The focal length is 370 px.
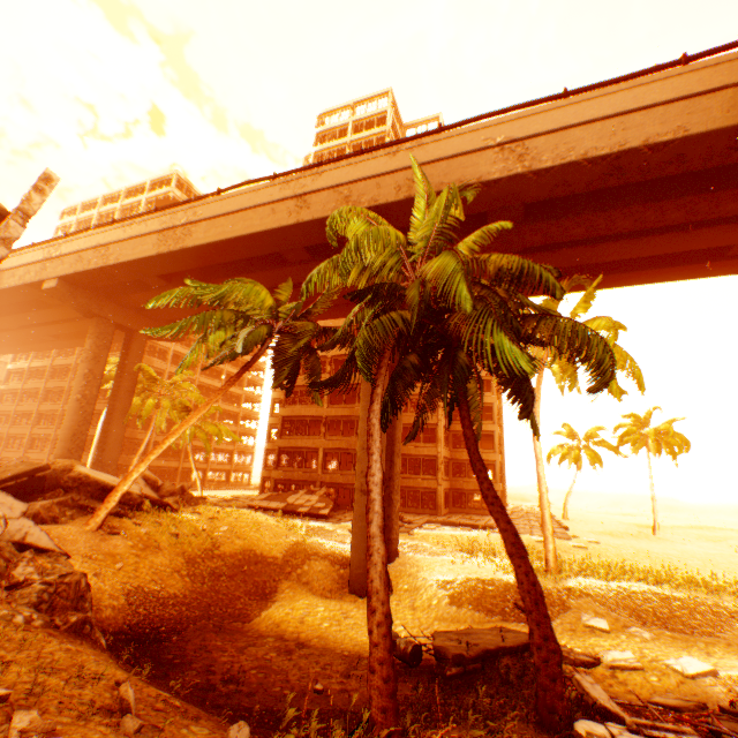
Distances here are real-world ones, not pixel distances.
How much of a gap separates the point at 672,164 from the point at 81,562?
25.3 m

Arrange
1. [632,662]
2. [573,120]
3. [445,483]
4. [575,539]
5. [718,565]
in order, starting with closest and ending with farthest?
[632,662] → [573,120] → [718,565] → [575,539] → [445,483]

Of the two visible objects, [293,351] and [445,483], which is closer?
[293,351]

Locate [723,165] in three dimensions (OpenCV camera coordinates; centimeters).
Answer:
(1391, -798, 1448)

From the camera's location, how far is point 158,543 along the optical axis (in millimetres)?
14594

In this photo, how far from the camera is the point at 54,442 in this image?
146 ft

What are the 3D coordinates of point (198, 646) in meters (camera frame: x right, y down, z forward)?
(-4.84, 7.89, 10.49)

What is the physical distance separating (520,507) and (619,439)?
1718cm

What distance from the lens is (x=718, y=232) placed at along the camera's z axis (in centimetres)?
1817

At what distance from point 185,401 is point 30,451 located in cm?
3265

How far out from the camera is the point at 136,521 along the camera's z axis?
14852mm

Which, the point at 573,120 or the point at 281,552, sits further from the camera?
the point at 281,552

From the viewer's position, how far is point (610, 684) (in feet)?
32.4

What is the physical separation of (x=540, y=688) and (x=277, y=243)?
69.4ft

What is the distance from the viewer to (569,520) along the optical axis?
130ft

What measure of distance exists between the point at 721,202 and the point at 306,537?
26236mm

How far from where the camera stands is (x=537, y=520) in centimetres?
3478

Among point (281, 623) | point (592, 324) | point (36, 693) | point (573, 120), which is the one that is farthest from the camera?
point (592, 324)

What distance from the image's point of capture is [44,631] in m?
7.07

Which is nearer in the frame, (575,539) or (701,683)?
(701,683)

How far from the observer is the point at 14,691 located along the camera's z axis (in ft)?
15.4

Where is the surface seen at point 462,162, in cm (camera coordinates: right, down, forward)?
(417, -918, 1636)

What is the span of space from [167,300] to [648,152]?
1858cm
